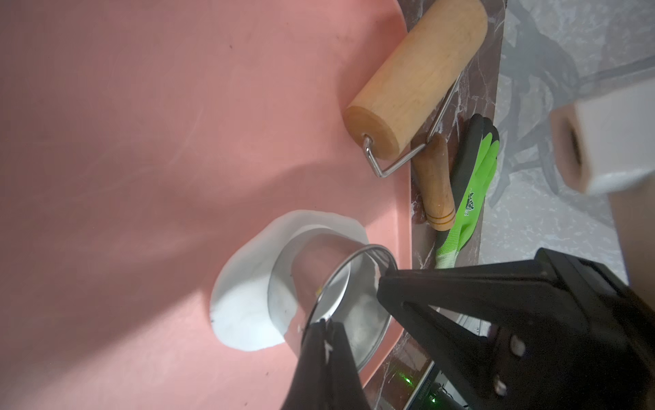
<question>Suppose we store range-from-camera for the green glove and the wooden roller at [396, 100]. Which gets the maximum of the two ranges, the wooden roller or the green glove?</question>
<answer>the green glove</answer>
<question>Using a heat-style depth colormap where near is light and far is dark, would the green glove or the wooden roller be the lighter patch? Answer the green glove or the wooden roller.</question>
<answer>the wooden roller</answer>
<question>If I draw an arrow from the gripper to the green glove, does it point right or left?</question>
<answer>right</answer>
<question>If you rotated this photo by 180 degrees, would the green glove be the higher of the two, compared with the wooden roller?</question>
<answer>yes</answer>
